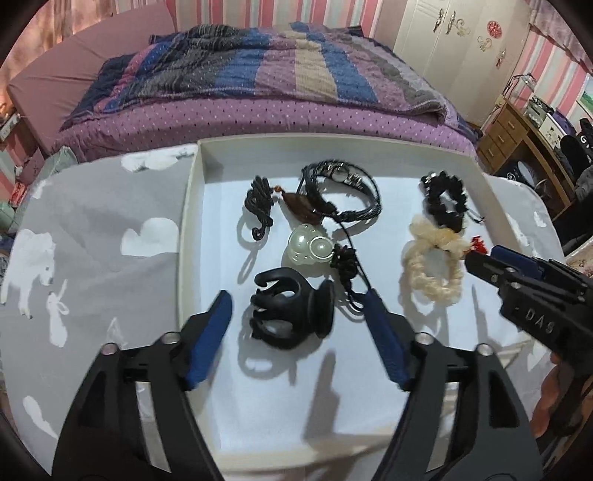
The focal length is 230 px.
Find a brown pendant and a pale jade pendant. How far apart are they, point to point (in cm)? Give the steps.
Brown pendant: at (302, 207), depth ≈ 18.2 cm
Pale jade pendant: at (308, 246), depth ≈ 16.6 cm
Offset across the image ≈ 3.0 cm
Depth offset = 18.2 − 16.6 = 1.6 cm
Total distance = √(offset across the image² + depth offset²) = √(3.0² + 1.6²) = 3.4 cm
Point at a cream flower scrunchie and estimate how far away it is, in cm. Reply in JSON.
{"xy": [434, 266], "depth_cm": 17.2}
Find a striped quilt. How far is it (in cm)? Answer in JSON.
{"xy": [278, 67], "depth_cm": 82.2}
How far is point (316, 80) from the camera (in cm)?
76.5
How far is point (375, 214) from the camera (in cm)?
19.2
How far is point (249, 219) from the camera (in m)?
0.181
